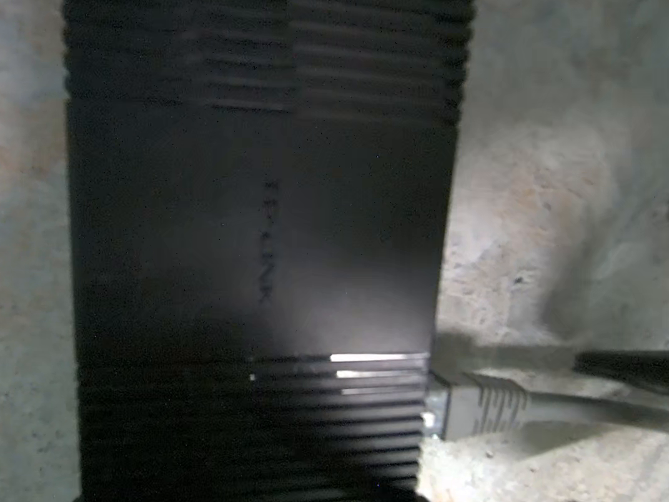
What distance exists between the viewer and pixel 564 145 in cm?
12.4

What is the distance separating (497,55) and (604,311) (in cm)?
7.4

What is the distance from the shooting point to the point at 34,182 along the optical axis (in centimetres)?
7.5

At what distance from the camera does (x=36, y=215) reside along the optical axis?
0.250 ft

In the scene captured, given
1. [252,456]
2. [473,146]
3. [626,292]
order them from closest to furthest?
[252,456] < [473,146] < [626,292]

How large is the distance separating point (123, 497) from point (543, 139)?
0.400ft

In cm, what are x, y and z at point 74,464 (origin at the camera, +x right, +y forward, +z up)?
(-6.0, 8.5, -4.7)

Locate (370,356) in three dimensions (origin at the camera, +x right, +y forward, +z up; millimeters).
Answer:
(6, 79, -18)

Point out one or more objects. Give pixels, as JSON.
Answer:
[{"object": "TP-Link switch", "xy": [256, 214]}]

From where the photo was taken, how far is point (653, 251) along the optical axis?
0.141 metres

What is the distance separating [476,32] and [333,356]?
0.261ft

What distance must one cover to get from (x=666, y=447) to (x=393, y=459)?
119 millimetres

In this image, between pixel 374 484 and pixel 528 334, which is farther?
pixel 528 334

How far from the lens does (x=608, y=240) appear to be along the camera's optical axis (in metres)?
0.134

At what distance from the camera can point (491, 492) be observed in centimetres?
13.2

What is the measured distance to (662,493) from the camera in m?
0.160

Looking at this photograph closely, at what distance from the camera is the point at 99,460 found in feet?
0.204

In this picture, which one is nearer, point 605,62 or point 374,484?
point 374,484
